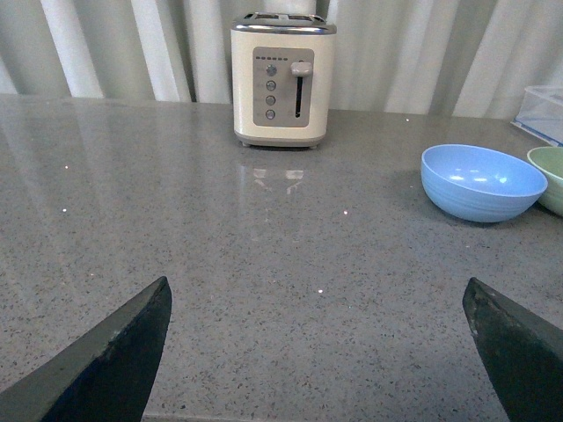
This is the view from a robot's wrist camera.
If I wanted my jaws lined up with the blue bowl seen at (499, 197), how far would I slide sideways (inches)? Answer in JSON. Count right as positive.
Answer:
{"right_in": 8}
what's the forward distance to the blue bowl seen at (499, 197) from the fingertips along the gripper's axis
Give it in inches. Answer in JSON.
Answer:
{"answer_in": 9}
